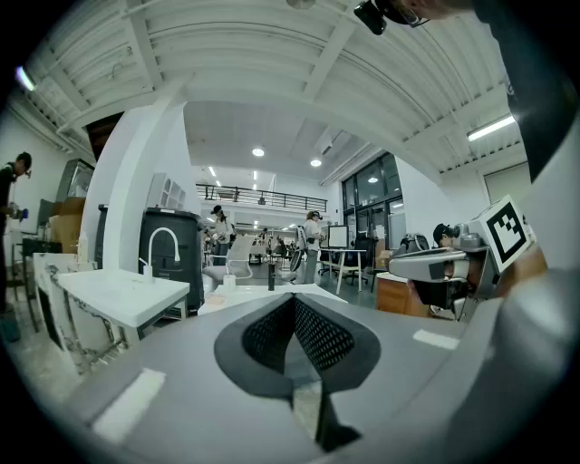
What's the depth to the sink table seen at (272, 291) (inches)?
32.3 in.

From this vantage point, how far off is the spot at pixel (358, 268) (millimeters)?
2179 mm.

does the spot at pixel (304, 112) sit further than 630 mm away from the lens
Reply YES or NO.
YES.

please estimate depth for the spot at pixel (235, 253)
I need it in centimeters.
175.8 cm.

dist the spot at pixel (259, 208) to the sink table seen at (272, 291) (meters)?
5.772 m.

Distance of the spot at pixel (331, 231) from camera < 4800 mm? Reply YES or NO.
YES.

